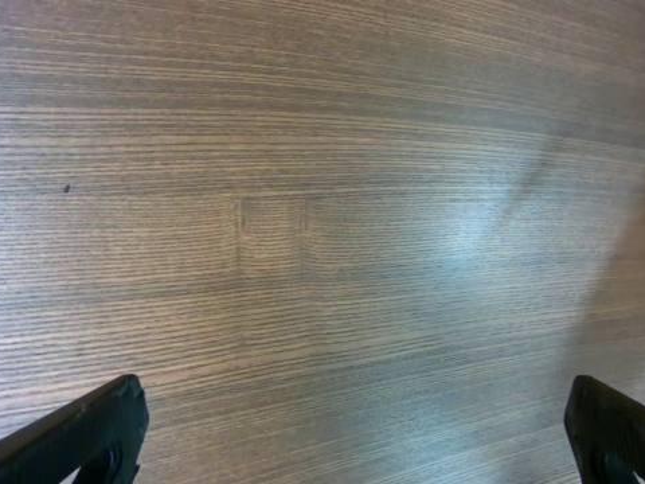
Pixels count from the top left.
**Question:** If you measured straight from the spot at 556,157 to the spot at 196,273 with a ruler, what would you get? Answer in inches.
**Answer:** 10.9 inches.

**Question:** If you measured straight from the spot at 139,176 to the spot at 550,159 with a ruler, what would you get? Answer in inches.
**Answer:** 11.2 inches.

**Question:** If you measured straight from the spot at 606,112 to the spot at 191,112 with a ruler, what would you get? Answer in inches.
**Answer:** 12.9 inches.

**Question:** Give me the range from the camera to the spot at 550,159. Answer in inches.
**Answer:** 12.7 inches.

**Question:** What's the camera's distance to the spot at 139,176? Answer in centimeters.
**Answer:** 22.2 centimeters.

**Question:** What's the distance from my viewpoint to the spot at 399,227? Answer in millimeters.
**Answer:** 276 millimeters.

